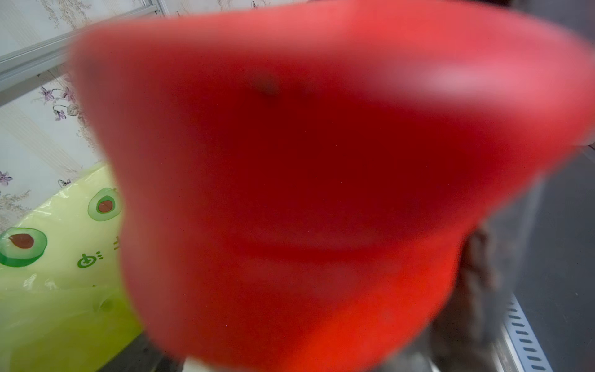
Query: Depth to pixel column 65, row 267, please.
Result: About 256 mm from the camera.
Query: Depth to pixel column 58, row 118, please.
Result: About 429 mm from the camera.
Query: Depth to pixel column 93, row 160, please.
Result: About 493 mm from the camera.
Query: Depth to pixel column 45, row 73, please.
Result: About 408 mm from the camera.
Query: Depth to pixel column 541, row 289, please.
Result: About 399 mm from the camera.
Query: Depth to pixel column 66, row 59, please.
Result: About 414 mm from the camera.
